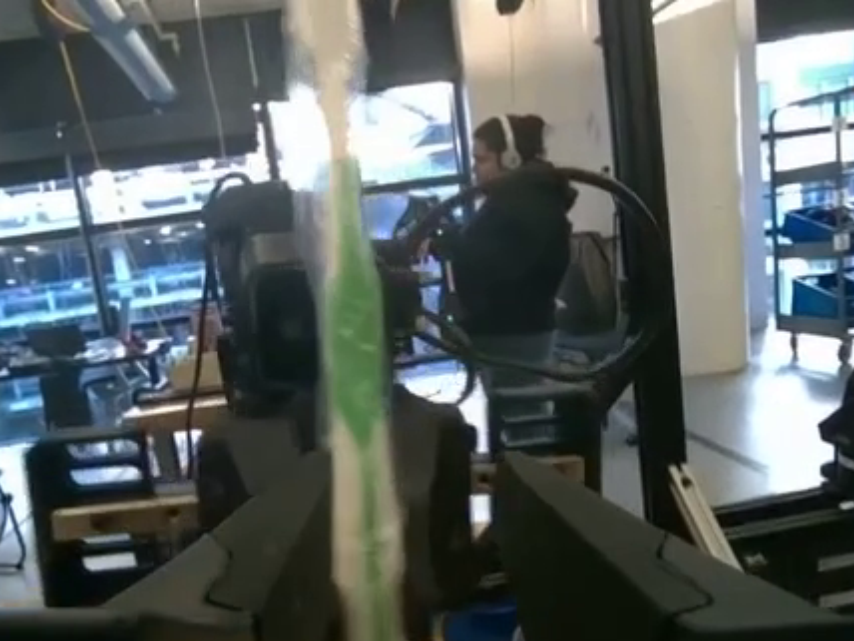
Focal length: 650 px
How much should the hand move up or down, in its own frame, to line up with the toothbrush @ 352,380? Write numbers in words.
up: one centimetre
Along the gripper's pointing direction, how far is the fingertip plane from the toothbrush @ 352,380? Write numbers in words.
two centimetres
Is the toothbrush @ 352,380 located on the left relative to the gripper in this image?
yes
